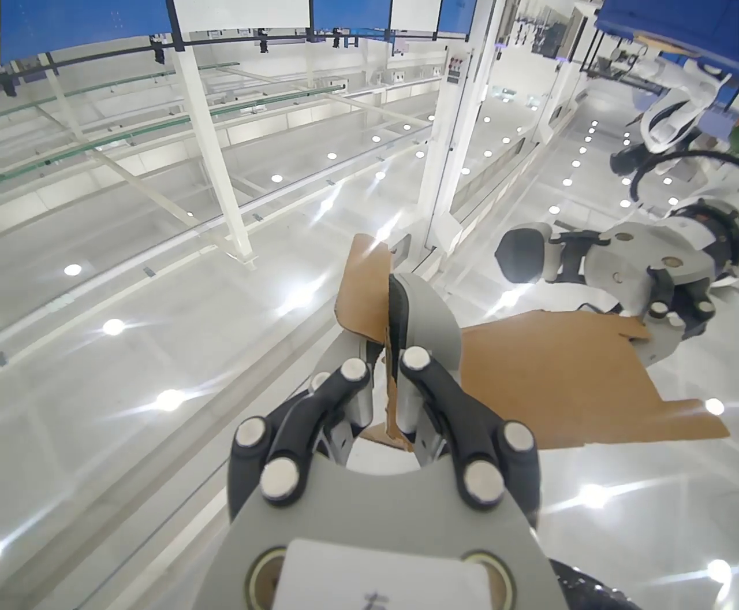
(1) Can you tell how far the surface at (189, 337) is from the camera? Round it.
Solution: About 394 cm.
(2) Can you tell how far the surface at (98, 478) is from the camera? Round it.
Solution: About 301 cm.
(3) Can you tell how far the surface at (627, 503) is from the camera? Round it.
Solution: About 272 cm.
